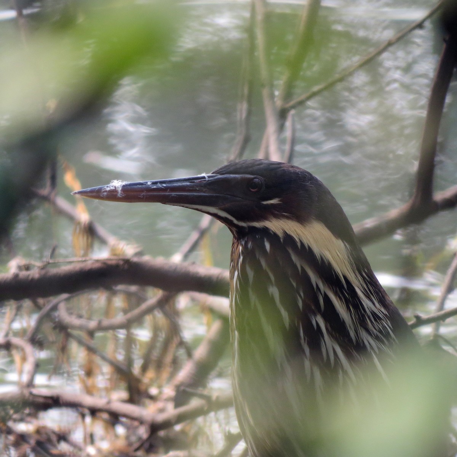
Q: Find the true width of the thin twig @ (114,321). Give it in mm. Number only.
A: 7
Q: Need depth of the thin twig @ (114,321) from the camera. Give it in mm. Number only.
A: 471
